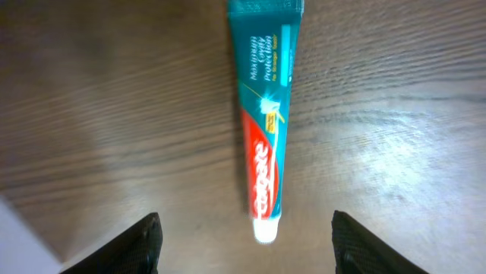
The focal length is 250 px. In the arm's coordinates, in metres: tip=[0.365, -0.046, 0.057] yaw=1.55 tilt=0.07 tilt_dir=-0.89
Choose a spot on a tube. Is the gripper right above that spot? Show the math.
Tube: pixel (265, 121)
Going straight down, the gripper lands at: (245, 158)
Error right in the image: about 0.010 m
Error up in the image: about 0.023 m
Image right, in the arm's axes = (cos(yaw), sin(yaw)) = (cos(1.55), sin(1.55)) = (0.021, 1.000)
Image up, in the arm's axes = (-sin(yaw), cos(yaw)) = (-1.000, 0.021)
Move = error right * image right + error up * image up = 0.010 * (0.021, 1.000) + 0.023 * (-1.000, 0.021) = (-0.023, 0.010) m
Target = tip + move = (0.365, -0.046) + (-0.023, 0.010) = (0.342, -0.036) m
Length of the move = sqrt((-0.023)^2 + 0.010^2) = 0.025 m
Lined up (within 0.02 m)? 0.025 >= 0.02, so no
